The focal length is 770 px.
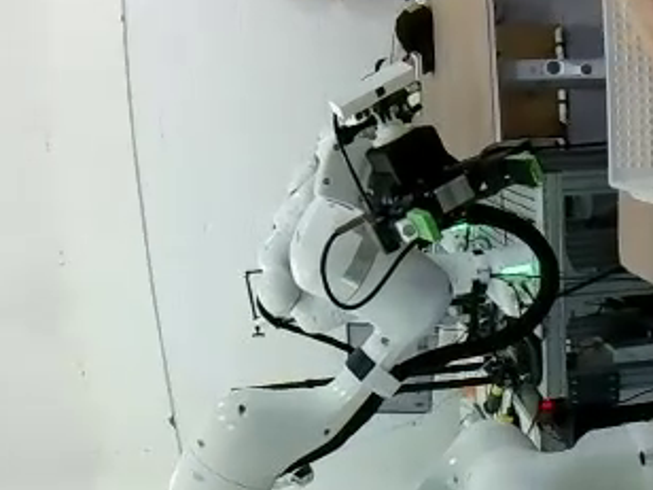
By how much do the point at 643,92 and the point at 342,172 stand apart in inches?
13.96

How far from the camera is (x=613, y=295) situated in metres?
1.997

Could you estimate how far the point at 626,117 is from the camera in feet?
2.612

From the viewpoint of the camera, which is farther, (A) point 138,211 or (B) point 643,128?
(A) point 138,211

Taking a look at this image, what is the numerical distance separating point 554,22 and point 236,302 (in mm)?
2373

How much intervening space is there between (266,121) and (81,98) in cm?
108.6

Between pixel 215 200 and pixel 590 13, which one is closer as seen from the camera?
pixel 590 13

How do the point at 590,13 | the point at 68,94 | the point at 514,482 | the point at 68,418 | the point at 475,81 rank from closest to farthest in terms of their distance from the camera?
the point at 514,482 → the point at 475,81 → the point at 590,13 → the point at 68,94 → the point at 68,418

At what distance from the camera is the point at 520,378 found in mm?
2017

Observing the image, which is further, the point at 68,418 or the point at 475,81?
the point at 68,418

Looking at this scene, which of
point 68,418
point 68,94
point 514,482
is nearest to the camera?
point 514,482

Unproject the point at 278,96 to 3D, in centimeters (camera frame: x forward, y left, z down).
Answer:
(430.4, 27.5, -84.0)

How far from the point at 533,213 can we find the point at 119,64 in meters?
3.074

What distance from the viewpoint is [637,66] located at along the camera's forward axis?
784 mm

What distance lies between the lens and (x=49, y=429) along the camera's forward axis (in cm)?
463.8

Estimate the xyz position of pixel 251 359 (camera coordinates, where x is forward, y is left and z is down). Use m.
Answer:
(4.598, 0.459, 0.681)

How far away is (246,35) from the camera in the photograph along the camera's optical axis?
4.236m

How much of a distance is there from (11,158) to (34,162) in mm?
155

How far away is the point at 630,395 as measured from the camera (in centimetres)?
203.4

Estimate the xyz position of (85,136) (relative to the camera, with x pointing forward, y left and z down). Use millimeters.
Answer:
(4321, 1397, -647)

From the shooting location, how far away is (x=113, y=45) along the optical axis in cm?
423.2

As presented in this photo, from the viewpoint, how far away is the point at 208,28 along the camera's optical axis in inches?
166.44

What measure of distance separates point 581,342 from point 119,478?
3485 millimetres
